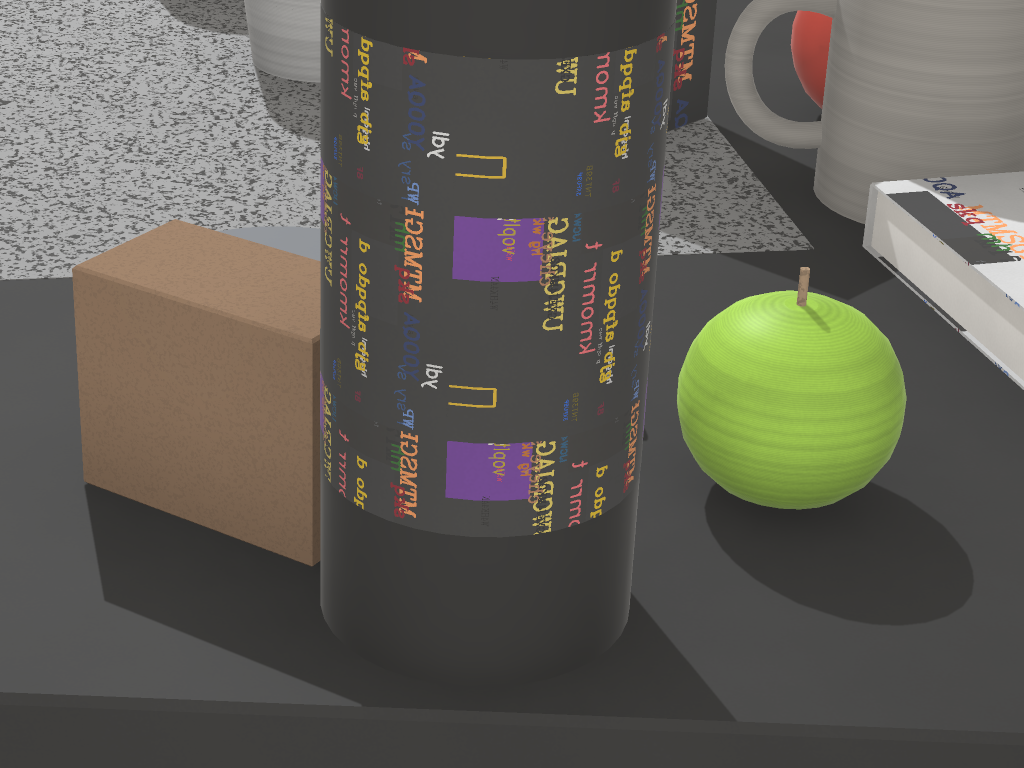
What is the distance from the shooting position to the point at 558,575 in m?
0.480

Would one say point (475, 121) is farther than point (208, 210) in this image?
No

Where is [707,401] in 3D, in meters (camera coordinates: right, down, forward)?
(0.050, 0.005, 0.546)

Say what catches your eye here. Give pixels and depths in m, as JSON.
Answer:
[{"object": "box", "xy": [204, 382], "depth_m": 0.527}]

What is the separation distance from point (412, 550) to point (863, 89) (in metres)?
0.330

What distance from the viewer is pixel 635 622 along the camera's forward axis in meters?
0.515

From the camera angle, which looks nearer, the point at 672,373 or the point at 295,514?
the point at 295,514

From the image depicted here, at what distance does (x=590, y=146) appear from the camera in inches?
17.12

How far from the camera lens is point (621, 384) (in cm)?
47.0

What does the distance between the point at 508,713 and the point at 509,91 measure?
0.144m

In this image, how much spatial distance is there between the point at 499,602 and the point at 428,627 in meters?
0.018

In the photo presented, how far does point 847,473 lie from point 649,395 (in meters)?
0.095

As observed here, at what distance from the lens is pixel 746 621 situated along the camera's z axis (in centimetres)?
51.7

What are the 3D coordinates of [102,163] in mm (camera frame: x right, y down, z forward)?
(-150, -81, 776)

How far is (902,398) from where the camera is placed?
1.813 ft

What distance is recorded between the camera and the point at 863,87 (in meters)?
0.736

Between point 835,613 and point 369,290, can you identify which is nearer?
point 369,290

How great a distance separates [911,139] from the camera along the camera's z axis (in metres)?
0.732
